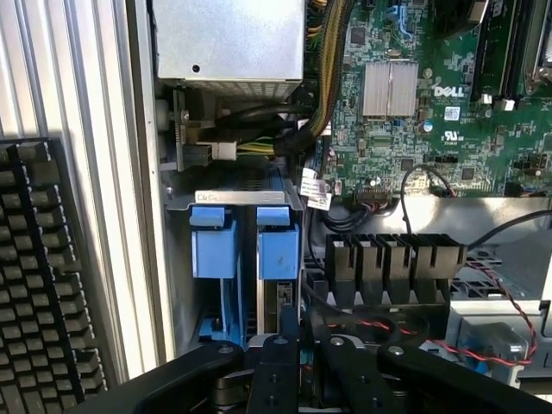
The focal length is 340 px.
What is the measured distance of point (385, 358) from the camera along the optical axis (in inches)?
3.78

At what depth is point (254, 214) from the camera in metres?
0.213

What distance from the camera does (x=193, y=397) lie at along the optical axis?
0.297ft

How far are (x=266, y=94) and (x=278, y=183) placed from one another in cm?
5.4

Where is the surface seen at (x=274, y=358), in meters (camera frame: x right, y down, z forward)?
(0.000, 0.041, 0.094)

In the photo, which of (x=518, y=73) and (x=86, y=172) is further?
(x=86, y=172)

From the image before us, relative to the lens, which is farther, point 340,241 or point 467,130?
point 467,130

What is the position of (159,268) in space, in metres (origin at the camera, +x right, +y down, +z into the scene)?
(-0.056, 0.028, 0.164)

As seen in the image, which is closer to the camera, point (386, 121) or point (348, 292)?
point (348, 292)

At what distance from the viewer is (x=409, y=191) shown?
0.313 metres

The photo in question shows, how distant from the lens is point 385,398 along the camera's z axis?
74 mm

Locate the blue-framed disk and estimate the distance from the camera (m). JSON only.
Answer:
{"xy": [278, 258], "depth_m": 0.178}

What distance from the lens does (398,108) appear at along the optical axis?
0.286 metres

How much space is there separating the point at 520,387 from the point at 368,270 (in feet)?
0.556

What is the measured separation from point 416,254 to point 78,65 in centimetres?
32.7

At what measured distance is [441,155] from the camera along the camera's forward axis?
1.005 ft

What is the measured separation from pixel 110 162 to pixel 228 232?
20.8 centimetres

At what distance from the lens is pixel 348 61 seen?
28.4cm
